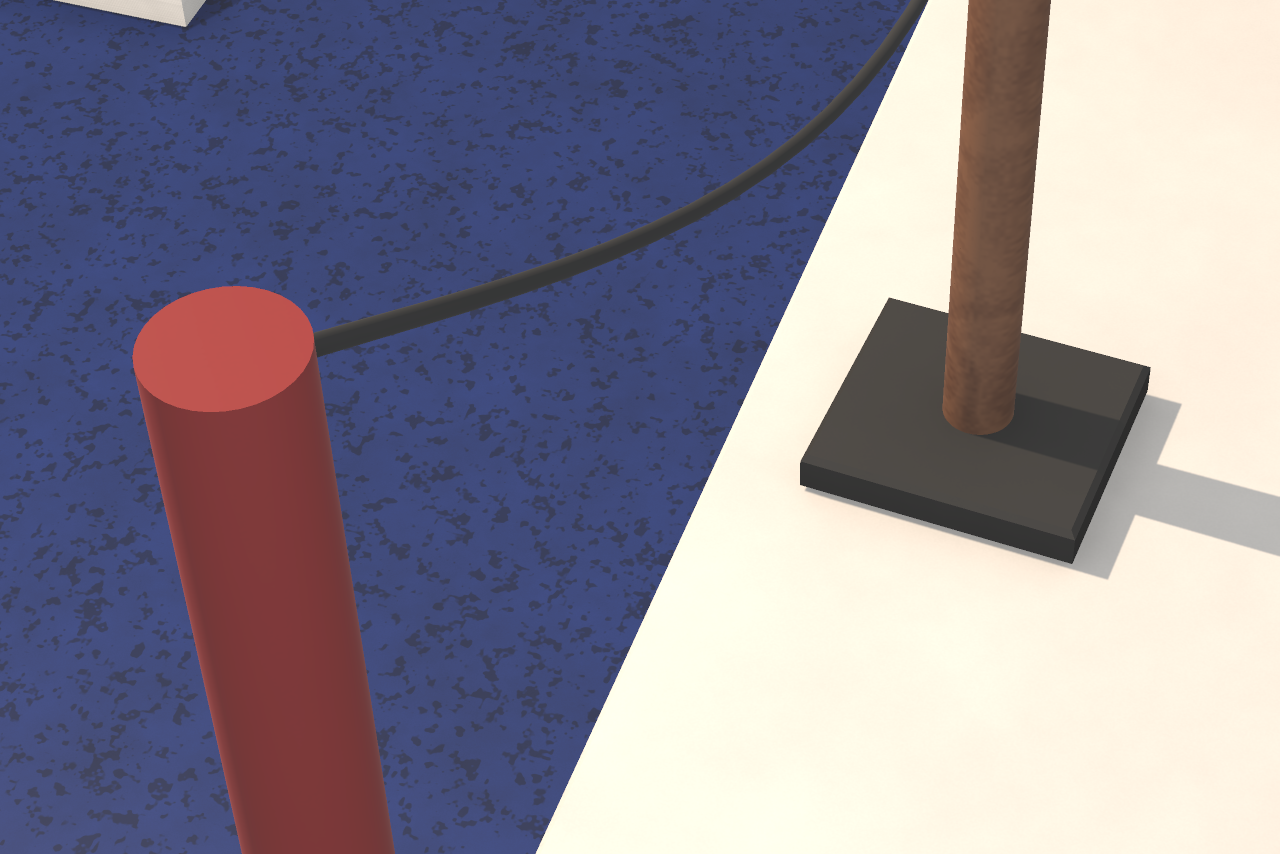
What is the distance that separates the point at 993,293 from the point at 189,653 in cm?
97.1

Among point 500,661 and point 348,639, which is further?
point 500,661

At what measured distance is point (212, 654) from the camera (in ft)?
1.405

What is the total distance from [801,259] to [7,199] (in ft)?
1.883

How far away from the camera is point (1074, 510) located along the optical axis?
88.0cm

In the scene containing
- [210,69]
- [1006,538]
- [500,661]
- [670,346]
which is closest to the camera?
[1006,538]

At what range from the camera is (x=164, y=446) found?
396 millimetres

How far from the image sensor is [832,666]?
2.816 feet

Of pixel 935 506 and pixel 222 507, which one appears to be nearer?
pixel 222 507

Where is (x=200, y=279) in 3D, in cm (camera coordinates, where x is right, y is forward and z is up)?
(-30.6, 197.1, 10.3)

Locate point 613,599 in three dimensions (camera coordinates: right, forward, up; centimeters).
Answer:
(-1.6, 175.4, -10.7)

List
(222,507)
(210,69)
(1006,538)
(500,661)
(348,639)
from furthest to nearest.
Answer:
(210,69) > (500,661) > (1006,538) > (348,639) > (222,507)

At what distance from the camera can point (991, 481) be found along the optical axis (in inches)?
35.01

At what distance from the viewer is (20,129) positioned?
2093 mm

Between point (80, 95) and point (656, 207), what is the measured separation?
454mm

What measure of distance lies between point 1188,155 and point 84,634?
3.066 feet

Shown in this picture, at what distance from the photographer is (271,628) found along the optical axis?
1.376 feet

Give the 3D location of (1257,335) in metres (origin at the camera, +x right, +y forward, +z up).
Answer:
(0.208, 0.953, 0.031)

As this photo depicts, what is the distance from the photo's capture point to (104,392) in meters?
1.896

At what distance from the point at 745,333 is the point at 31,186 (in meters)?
0.539

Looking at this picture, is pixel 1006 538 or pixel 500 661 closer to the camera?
pixel 1006 538

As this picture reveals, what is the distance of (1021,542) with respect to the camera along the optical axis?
0.884m
